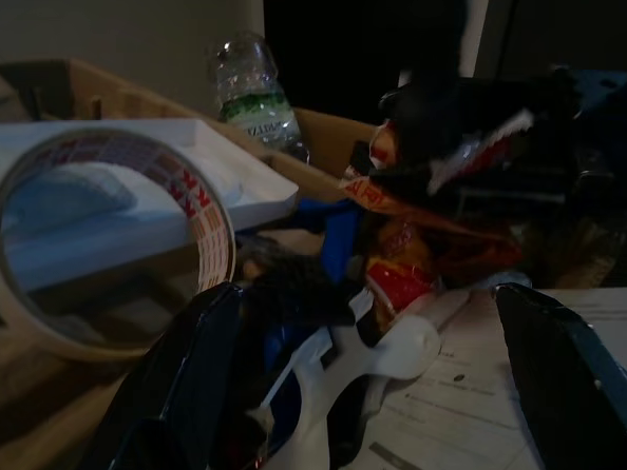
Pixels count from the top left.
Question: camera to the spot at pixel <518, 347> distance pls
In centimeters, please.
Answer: 9.6 centimeters

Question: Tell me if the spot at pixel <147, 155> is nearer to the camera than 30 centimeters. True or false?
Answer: true

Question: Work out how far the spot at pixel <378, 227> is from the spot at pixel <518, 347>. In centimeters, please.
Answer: 13.2 centimeters

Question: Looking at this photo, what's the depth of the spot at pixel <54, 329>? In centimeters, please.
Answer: 11.9 centimeters

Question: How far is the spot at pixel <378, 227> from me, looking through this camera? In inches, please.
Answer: 8.8 inches

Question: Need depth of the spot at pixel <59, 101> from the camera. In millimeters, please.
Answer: 346 millimeters

